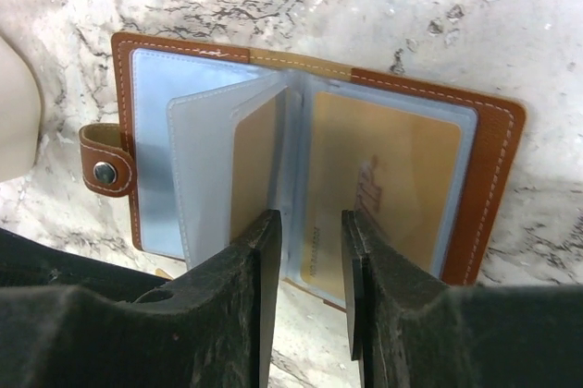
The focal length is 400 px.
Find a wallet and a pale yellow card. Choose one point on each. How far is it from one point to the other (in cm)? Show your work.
Wallet: at (257, 129), depth ≈ 13.0 cm
Pale yellow card: at (383, 148), depth ≈ 14.0 cm
Difference in the image plane ≈ 4.2 cm
Depth difference = 14.0 - 13.0 = 1.0 cm
Distance = √(difference in the image plane² + depth difference²) = √(4.2² + 1.0²) = 4.3 cm
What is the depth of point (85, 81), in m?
0.226
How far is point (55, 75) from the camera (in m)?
0.239
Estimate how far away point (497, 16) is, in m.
0.116
